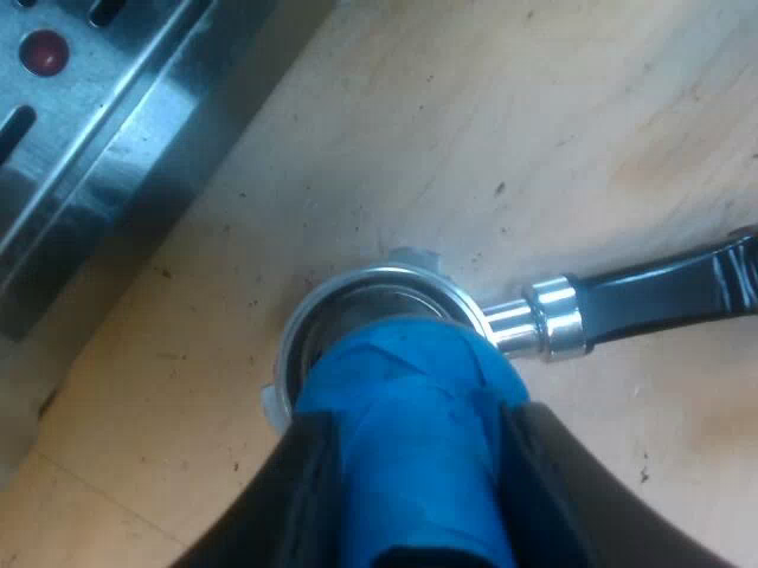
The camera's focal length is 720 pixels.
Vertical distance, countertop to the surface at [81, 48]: 54 millimetres.
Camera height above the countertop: 226 millimetres.
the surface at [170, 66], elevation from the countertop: 53 millimetres.
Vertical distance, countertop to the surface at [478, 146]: 0 millimetres.
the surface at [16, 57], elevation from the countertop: 54 millimetres.
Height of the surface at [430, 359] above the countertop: 93 millimetres.
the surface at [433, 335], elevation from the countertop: 88 millimetres.
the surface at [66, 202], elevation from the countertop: 53 millimetres.
